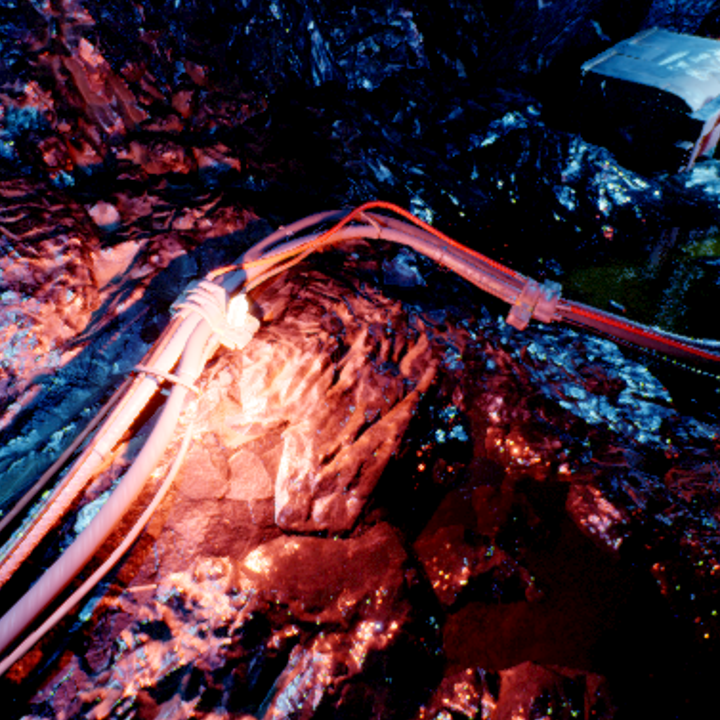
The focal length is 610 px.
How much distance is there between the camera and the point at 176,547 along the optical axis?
87.1 inches

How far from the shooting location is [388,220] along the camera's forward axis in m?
3.60

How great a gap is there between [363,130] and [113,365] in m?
2.60

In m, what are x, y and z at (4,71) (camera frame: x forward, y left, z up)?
(2.81, 1.84, 1.49)

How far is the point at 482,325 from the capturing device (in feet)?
11.1

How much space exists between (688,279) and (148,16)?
3.81 m

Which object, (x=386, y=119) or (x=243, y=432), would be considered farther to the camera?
(x=386, y=119)

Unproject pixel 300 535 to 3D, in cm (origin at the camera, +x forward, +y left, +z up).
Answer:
(246, 25, -67)

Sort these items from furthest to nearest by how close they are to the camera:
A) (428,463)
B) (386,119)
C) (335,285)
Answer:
(386,119) > (335,285) > (428,463)

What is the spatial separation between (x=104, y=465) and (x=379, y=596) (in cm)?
110

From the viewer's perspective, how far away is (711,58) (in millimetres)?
5694

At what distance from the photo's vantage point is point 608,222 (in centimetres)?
483

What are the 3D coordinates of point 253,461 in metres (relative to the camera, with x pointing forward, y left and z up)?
(2.51, 0.45, -0.40)

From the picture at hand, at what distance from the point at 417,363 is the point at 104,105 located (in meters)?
2.30

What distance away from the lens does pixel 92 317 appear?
108 inches

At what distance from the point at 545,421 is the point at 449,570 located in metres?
0.94

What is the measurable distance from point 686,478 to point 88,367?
2.65 meters

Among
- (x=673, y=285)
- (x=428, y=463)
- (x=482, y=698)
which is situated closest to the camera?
(x=482, y=698)

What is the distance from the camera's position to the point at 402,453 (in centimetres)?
274

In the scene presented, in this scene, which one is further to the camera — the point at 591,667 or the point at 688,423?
the point at 688,423

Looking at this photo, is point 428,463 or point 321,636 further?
point 428,463

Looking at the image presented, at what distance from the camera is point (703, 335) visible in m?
3.80

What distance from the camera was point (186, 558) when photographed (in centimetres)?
221
